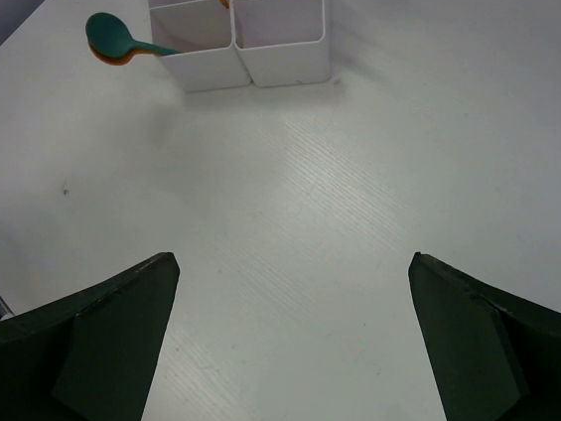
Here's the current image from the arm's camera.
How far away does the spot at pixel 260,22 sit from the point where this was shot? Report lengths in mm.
422 mm
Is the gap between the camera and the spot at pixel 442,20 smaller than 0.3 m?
no
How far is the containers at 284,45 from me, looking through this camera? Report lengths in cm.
38.8 cm
